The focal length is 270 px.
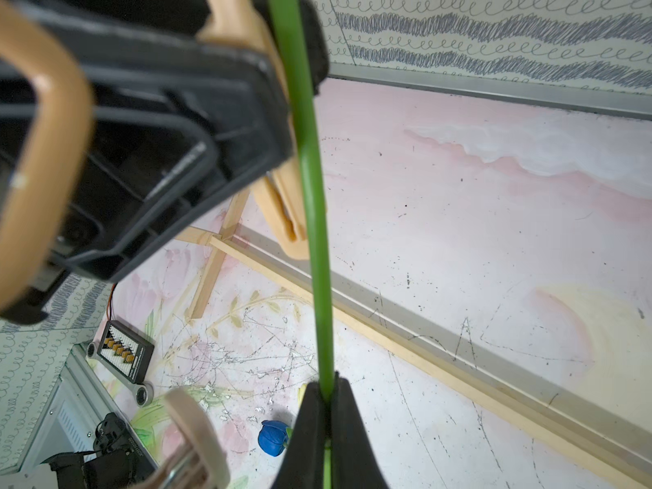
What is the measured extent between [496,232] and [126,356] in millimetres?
662

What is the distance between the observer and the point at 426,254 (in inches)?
14.33

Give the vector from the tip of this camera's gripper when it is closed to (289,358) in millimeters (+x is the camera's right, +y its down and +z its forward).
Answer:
(-54, 111, 319)

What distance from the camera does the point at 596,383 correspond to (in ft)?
0.907

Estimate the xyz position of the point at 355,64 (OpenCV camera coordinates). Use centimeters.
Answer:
(5.3, -29.9, 48.2)

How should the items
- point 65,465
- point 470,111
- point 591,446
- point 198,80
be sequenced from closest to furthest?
point 198,80 < point 591,446 < point 470,111 < point 65,465

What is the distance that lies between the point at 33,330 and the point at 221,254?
447 millimetres

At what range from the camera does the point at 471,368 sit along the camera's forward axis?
1.053ft

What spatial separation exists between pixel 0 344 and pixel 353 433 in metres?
0.798

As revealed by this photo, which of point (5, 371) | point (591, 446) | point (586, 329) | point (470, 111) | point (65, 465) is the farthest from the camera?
point (5, 371)

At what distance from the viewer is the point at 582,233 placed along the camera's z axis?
303mm

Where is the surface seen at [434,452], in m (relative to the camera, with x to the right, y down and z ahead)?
(0.125, 0.223, 0.321)

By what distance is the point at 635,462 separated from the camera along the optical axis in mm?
255

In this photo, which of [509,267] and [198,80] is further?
[509,267]

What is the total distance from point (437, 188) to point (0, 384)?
90.0 centimetres

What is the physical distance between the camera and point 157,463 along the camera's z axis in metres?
0.478

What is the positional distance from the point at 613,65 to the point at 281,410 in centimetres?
57.0

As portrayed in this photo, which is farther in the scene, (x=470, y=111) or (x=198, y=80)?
(x=470, y=111)

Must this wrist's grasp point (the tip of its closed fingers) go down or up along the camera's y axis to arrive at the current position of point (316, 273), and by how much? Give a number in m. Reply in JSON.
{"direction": "up", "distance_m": 0.042}

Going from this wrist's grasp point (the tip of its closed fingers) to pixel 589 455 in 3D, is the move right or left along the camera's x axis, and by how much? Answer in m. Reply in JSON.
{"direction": "right", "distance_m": 0.223}

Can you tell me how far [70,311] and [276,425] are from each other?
21.98 inches

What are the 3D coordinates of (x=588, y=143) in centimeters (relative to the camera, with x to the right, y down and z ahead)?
(30.2, -10.9, 31.5)

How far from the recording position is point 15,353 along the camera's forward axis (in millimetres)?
554

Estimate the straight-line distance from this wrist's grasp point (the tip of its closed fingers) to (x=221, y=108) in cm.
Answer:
8.8

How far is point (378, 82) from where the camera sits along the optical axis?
45.1 cm

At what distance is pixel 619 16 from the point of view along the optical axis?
25.7 centimetres
